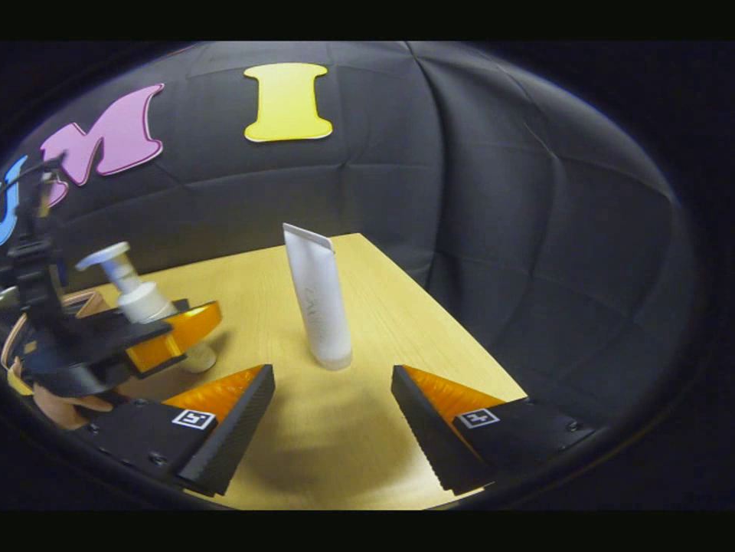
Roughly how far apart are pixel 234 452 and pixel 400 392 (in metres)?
0.10

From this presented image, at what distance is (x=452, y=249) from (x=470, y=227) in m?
0.10

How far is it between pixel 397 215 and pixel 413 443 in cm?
52.9

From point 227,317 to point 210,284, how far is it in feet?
0.40

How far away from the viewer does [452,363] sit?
199mm

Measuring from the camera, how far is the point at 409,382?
0.12 metres

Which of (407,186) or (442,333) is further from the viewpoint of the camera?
(407,186)

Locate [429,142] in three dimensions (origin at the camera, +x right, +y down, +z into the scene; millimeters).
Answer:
(168, -361, 440)

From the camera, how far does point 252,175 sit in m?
0.36

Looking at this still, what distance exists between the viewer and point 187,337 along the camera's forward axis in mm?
130

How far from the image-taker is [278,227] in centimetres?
46.4

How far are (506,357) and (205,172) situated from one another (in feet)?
3.03

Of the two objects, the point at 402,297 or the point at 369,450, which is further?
the point at 402,297

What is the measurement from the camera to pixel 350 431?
135mm

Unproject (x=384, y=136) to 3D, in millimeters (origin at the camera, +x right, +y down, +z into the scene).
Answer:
(55, -340, 401)

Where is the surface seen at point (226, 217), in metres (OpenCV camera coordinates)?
(-0.281, -0.145, 0.396)

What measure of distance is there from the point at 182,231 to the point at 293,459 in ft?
1.65

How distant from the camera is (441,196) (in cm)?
55.8

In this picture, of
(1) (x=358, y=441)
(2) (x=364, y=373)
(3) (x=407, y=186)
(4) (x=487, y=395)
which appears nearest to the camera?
(4) (x=487, y=395)

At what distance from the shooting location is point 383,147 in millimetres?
420

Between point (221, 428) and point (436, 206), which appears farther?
point (436, 206)

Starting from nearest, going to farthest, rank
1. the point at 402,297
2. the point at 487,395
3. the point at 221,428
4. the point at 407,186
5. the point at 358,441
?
1. the point at 221,428
2. the point at 487,395
3. the point at 358,441
4. the point at 402,297
5. the point at 407,186

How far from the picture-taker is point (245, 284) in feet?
1.05
